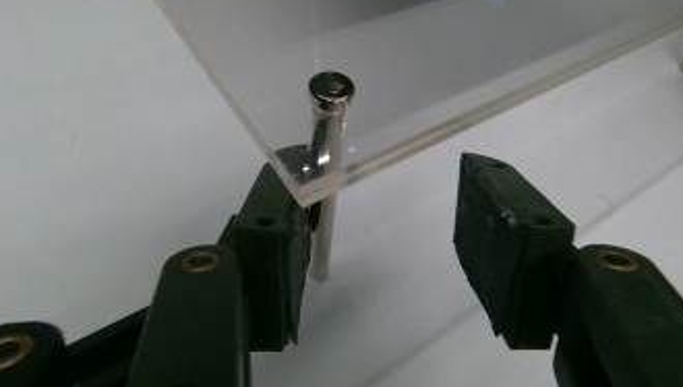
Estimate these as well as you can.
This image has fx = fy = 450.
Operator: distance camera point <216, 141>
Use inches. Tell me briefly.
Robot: 5.7 inches from the camera.
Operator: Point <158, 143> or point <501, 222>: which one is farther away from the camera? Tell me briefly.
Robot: Looks like point <158, 143>.
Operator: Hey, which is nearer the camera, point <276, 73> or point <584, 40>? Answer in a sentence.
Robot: Point <276, 73> is in front.
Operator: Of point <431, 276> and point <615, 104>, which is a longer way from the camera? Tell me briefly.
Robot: Looks like point <615, 104>.
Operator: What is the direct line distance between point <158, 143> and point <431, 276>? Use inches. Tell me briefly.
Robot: Close to 3.7 inches.
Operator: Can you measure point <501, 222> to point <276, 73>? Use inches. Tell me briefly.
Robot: roughly 4.3 inches
